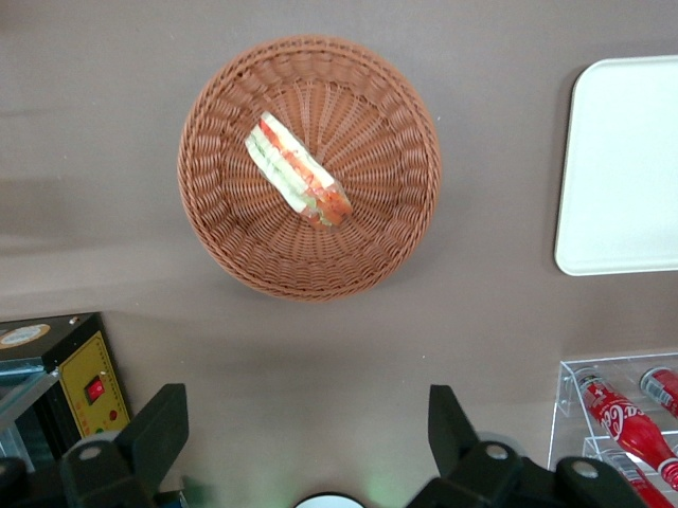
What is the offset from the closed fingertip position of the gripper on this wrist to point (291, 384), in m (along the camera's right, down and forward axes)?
(-0.062, 0.133, 0.443)

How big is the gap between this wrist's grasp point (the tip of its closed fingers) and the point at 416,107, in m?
0.362

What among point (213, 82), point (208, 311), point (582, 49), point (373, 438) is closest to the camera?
point (213, 82)

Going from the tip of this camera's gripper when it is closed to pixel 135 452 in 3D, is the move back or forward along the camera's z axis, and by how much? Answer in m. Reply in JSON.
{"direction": "back", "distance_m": 0.051}

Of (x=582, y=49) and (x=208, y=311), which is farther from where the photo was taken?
(x=208, y=311)

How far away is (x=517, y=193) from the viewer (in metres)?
0.524

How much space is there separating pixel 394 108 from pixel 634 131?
30.2cm

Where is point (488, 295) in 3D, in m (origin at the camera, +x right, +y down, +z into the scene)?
(0.203, 0.050, 0.568)

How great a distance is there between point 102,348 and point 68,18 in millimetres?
400

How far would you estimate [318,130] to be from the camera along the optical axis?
483 millimetres

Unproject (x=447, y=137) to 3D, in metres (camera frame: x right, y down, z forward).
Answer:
(0.129, -0.149, 0.500)

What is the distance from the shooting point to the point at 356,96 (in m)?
0.472

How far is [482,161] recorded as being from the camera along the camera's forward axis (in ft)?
1.674

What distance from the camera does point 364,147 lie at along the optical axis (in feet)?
1.608

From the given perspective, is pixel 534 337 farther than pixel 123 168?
Yes

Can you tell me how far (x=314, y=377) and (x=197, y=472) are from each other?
0.853 ft

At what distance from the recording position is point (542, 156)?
0.510m

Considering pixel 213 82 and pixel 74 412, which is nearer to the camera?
pixel 213 82

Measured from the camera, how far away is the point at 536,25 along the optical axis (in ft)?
1.519

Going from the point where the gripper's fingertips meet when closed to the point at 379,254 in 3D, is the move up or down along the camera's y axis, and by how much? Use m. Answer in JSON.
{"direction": "up", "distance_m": 0.059}

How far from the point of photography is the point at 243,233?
0.518 m

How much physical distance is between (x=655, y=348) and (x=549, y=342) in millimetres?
160

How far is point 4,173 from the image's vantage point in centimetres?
50.3

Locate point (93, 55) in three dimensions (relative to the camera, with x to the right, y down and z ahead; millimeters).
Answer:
(-282, -232, 464)

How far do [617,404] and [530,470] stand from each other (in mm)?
540

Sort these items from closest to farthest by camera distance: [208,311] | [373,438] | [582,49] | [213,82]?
[213,82] → [582,49] → [208,311] → [373,438]

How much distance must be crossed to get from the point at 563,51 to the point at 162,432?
0.550m
